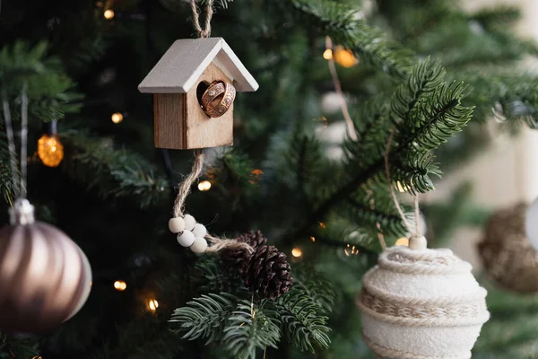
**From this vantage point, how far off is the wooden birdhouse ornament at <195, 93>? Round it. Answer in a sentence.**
The depth of the wooden birdhouse ornament at <195, 93> is 16 inches.

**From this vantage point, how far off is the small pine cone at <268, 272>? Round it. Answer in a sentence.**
The depth of the small pine cone at <268, 272> is 15 inches.

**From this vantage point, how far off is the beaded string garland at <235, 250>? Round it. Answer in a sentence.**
The depth of the beaded string garland at <235, 250> is 16 inches.

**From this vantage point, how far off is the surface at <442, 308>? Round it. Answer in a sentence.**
The depth of the surface at <442, 308> is 16 inches.

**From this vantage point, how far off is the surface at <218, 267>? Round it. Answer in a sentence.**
The depth of the surface at <218, 267> is 17 inches.

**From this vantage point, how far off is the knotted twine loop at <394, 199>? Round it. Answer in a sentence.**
The depth of the knotted twine loop at <394, 199> is 17 inches.

